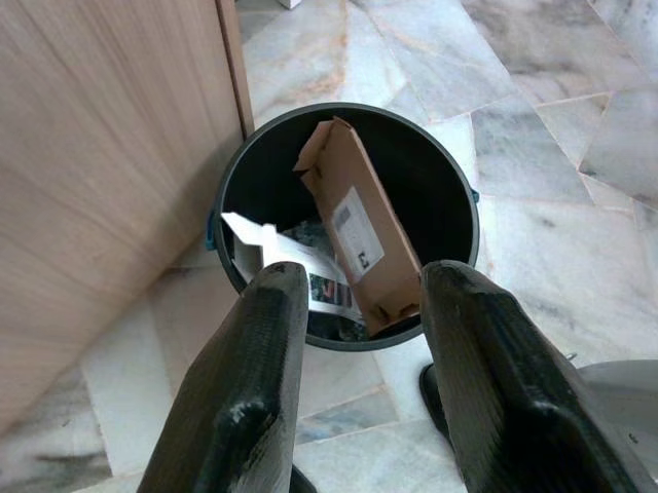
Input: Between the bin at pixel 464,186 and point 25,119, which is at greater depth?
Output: The bin at pixel 464,186
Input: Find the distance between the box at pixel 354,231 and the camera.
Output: About 52.9 cm
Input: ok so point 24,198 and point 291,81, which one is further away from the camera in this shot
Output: Point 291,81
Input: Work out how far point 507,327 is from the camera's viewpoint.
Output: About 6.5 cm
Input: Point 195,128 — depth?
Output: About 44.0 cm
